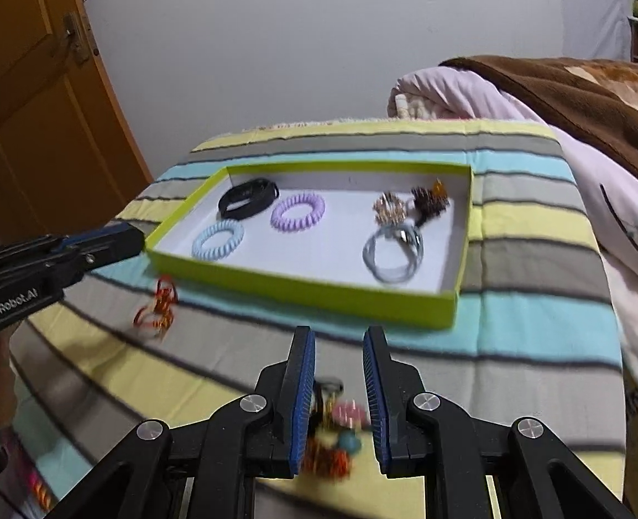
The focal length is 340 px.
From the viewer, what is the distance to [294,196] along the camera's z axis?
1.118 ft

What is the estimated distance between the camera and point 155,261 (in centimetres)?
30.0

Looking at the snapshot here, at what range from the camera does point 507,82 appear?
51.1cm

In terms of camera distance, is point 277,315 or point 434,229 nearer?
point 277,315

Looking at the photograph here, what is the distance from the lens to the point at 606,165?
1.060ft

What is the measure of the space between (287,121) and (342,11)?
52.1 cm

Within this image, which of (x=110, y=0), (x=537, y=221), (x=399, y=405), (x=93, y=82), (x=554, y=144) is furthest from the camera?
(x=110, y=0)

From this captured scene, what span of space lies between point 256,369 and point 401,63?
1399 mm

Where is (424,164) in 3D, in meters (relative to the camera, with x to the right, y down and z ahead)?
(0.094, -0.086, 0.287)

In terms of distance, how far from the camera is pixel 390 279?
23.5cm

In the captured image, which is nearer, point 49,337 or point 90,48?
point 49,337

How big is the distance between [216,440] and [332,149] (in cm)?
40.5

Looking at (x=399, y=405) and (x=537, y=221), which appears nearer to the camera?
(x=399, y=405)

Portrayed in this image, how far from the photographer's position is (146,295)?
0.965ft

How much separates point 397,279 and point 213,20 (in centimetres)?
130.2

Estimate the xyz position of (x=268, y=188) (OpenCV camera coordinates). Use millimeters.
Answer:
(-52, -73, 343)

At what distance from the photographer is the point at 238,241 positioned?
309mm

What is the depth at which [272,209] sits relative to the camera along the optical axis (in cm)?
34.4

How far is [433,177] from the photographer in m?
0.289

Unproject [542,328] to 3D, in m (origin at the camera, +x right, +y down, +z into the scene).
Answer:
(0.136, 0.043, 0.173)

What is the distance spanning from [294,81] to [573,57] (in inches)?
59.05

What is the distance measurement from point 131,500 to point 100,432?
0.680 ft

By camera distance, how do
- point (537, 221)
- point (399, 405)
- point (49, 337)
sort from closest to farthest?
point (399, 405) < point (537, 221) < point (49, 337)
